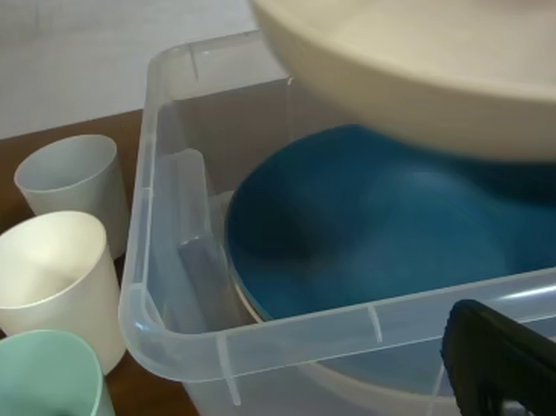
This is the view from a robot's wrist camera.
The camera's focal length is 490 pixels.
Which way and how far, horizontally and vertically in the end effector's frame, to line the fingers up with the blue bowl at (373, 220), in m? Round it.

Right: 0.10 metres and down: 0.11 metres

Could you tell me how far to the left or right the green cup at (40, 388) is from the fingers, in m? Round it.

Left: 0.08 metres

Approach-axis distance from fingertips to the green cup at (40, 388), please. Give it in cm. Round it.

9 centimetres

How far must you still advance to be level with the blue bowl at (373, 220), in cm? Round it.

20 centimetres

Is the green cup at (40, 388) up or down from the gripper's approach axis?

Down

